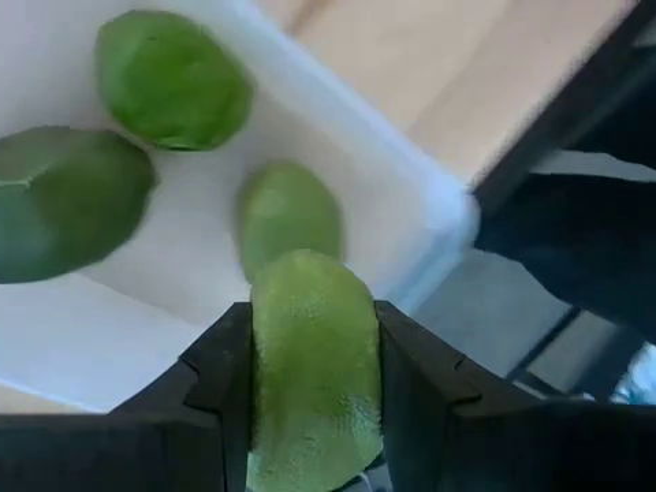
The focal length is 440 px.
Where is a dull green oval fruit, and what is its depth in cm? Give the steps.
Position in the image: (176, 90)
Opposite edges: (123, 124), (210, 37)
Apparent span = √((210 - 123)² + (124 - 37)²) = 123 px
True span ≈ 4.1 cm
Distance from the camera = focal length · true span / apparent span = 440 · 4.1 / 123 = 14.7 cm
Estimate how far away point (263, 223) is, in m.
0.168
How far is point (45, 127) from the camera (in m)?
0.162
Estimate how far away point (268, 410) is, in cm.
8.5
